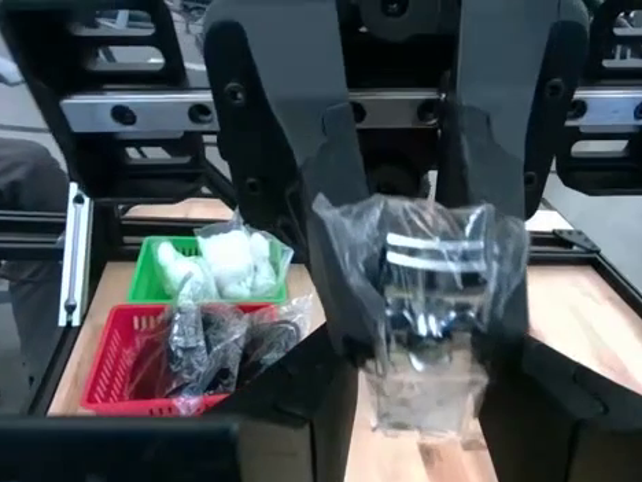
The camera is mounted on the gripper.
to line up with the gripper, the red tray @ (106, 400) should go in the frame to the right.
Direction to move the gripper sideways, away from the green tray @ (146, 289): right.
Looking at the image, the red tray @ (106, 400) is positioned relative to the green tray @ (146, 289) in this vertical direction: down.
